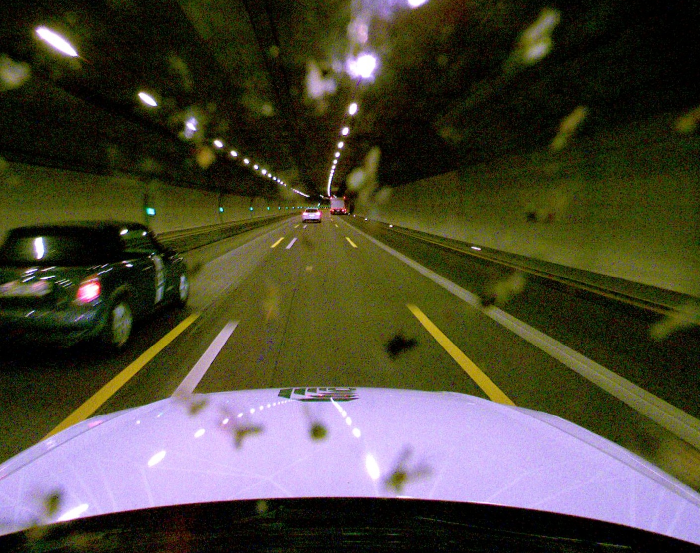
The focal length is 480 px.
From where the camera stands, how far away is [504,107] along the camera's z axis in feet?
44.5

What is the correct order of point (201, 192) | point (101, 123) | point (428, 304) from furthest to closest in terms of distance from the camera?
point (201, 192) → point (101, 123) → point (428, 304)

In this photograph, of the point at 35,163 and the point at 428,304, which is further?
the point at 35,163

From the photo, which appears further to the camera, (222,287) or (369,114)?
(369,114)

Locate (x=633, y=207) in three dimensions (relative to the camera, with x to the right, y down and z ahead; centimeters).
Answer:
(541, -135, 967)

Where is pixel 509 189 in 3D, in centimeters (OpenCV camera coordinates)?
(501, -275, 1553)

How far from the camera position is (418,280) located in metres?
10.2

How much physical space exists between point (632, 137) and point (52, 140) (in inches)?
656

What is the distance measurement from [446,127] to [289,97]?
258 inches

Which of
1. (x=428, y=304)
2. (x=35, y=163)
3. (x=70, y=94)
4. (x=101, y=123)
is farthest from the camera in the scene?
(x=101, y=123)

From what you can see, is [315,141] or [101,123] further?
[315,141]

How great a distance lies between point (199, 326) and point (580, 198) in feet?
30.4

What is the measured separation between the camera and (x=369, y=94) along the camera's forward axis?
14518mm

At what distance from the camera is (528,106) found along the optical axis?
12309 millimetres

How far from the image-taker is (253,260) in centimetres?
1391

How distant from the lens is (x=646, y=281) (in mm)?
9002

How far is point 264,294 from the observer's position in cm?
845

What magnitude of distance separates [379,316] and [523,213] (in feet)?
30.7

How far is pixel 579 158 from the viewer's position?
1126 centimetres

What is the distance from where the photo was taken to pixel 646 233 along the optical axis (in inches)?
364

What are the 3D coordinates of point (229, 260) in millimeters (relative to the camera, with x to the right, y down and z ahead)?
(-3530, -443, 13819)

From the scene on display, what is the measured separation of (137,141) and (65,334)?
66.2ft

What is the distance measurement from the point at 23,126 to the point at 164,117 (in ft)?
16.3
